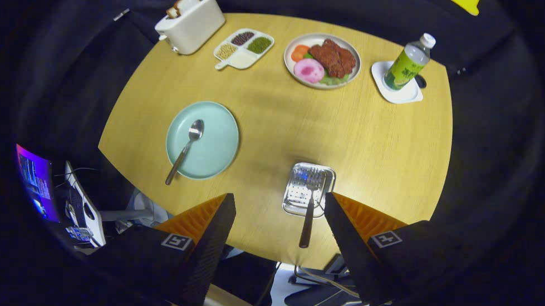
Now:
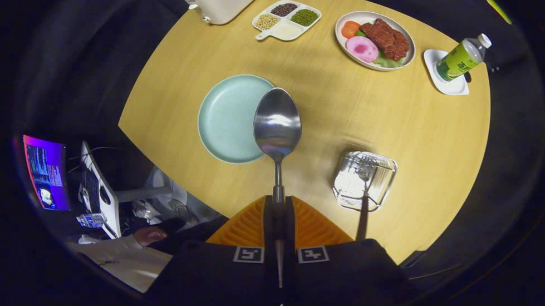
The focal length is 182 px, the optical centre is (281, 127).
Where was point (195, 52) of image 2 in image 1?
[165, 79]
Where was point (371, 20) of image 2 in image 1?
[320, 41]
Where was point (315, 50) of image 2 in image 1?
[266, 76]
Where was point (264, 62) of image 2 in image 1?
[222, 89]
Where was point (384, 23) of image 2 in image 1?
[332, 43]
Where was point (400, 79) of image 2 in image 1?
[346, 94]
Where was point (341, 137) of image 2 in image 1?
[291, 153]
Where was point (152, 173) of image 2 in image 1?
[133, 196]
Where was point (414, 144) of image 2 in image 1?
[364, 154]
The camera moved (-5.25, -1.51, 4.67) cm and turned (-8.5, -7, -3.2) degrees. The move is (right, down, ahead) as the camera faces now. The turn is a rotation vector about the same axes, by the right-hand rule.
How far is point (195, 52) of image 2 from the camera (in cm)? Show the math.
Match in image 1: (165, 79)
Lens distortion: too large to triangulate
Depth ≈ 46.6 cm
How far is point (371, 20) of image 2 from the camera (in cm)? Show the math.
Match in image 1: (320, 41)
Lens distortion: too large to triangulate
Depth ≈ 35.9 cm
